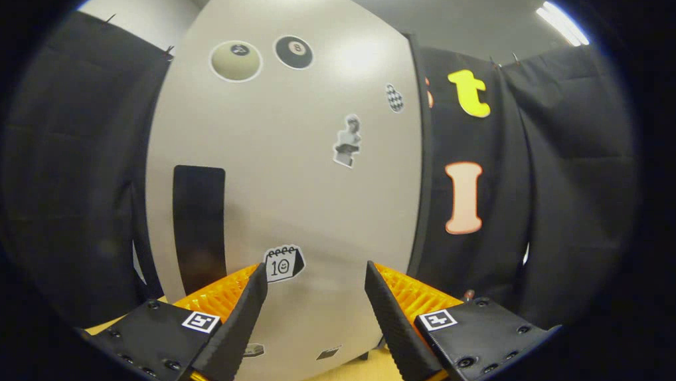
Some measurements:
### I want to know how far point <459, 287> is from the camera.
68.0 cm

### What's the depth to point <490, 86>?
64.3 cm

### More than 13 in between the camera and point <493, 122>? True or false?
true

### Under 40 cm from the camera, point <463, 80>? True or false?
false

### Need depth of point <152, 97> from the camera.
66.7 cm

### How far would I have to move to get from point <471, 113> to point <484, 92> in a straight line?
15.8 cm

